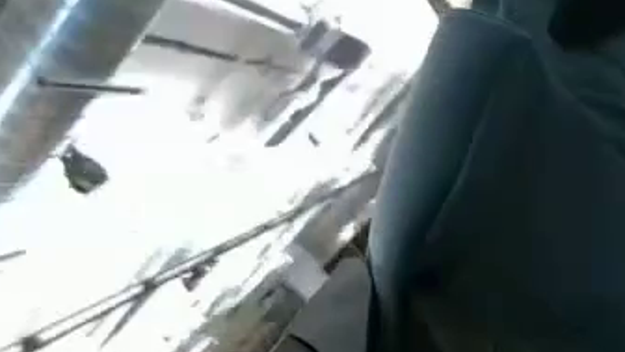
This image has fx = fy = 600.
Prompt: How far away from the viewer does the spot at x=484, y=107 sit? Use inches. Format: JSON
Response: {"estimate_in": 3.9}

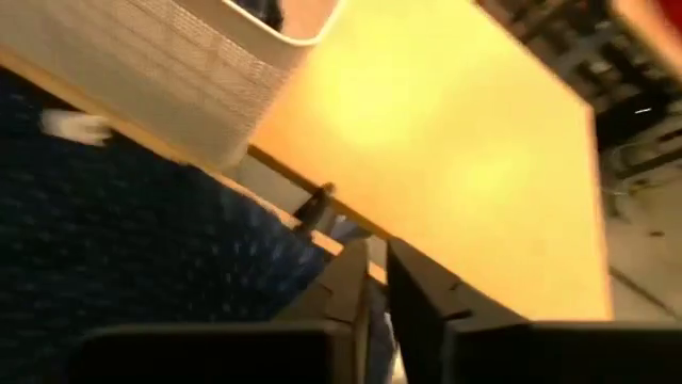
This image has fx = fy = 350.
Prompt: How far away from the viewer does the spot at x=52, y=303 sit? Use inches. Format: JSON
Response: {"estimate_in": 10.7}

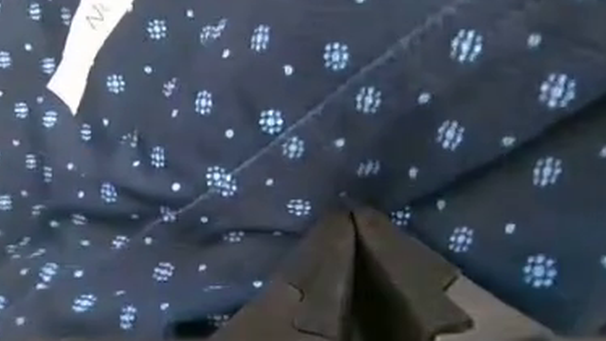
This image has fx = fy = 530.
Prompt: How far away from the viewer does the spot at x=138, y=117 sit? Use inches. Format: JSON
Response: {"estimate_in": 5.1}

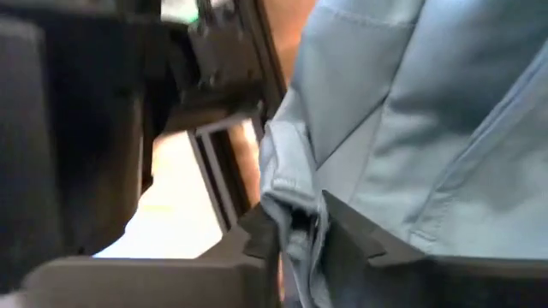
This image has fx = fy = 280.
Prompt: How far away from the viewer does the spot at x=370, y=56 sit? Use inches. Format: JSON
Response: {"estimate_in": 4.9}

